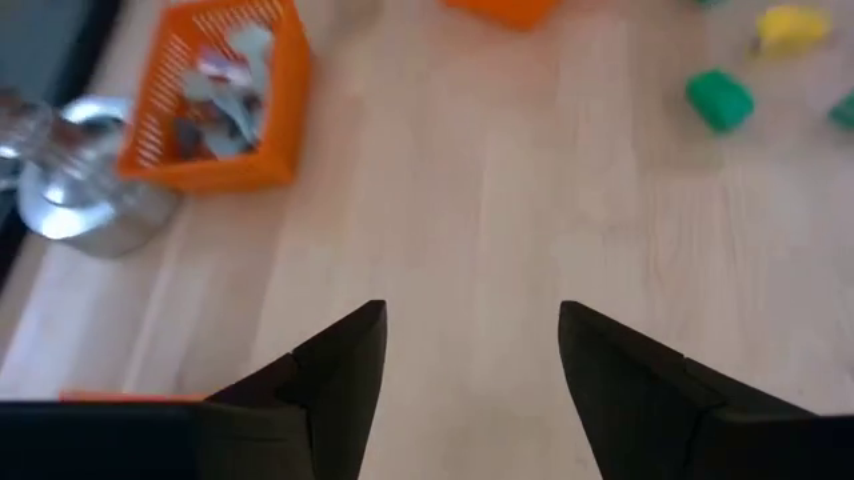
Say whether the arm needs to shift left or right to align with the small orange basket at (196,22). Tell me briefly.
Left.
How much do I need to move up or down, in my own frame, to center the gripper on the small orange basket at (196,22), in centimetres? Tell me briefly.
Looks like 10.6 centimetres up.
Going 20 centimetres along the direction the fingers point: short of the small orange basket at (196,22) still? Write 1 for yes and 0 for no.
1
